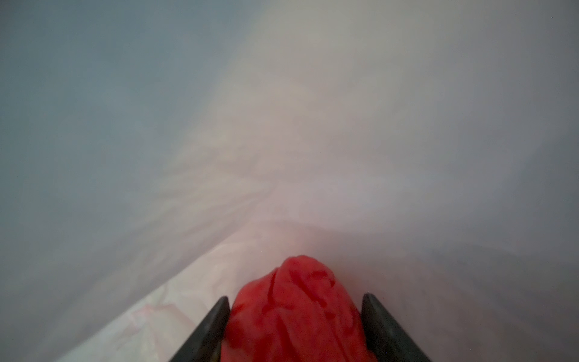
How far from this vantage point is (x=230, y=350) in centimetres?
7.6

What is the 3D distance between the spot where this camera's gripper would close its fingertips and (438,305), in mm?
69

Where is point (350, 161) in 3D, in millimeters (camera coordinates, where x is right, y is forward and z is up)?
(41, 148, 18)

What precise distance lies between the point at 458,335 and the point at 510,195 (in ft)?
0.214

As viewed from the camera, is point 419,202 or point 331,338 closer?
point 331,338

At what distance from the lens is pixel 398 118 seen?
0.460 ft

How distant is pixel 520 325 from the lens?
0.081 meters

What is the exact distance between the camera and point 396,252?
113 millimetres

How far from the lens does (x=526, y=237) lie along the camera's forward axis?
8.9cm

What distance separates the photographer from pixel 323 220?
0.143m

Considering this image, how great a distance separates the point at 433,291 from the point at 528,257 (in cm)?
4.0

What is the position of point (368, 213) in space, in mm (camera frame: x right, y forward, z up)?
(47, 128, -14)

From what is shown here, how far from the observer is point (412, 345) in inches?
2.57

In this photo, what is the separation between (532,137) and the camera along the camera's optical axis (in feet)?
0.326

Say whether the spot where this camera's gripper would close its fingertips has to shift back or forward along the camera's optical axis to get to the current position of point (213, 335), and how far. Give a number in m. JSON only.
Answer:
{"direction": "back", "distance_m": 0.021}

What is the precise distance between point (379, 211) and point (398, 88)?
88 millimetres

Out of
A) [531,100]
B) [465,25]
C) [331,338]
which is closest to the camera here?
[331,338]

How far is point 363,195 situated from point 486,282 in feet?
0.225

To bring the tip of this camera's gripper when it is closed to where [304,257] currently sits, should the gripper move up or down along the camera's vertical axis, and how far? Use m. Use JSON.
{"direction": "up", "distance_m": 0.020}

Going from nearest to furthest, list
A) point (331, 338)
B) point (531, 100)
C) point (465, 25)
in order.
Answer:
point (331, 338)
point (531, 100)
point (465, 25)

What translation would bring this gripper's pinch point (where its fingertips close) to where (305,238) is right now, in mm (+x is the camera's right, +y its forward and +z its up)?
(9, 51, 17)

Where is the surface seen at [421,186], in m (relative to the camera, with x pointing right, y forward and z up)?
(0.073, 0.118, 0.001)

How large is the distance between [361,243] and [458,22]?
15.9cm

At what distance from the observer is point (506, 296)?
86 mm

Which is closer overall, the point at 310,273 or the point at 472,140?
the point at 310,273

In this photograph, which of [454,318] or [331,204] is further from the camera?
[331,204]

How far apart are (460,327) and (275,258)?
10.8 cm
